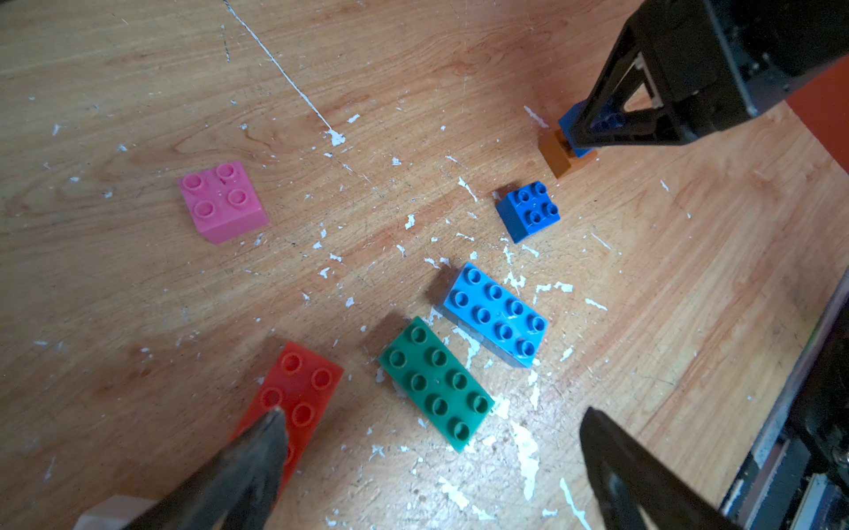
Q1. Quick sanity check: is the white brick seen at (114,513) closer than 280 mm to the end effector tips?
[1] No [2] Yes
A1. [2]

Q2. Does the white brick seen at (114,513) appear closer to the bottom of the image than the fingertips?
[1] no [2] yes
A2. [2]

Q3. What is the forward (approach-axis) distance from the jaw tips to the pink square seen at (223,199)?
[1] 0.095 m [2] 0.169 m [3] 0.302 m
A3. [1]

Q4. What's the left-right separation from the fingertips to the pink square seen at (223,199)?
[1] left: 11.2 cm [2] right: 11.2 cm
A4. [1]

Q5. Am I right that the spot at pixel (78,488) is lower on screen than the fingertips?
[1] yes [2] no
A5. [1]

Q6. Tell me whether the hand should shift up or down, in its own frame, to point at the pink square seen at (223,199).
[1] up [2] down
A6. [1]

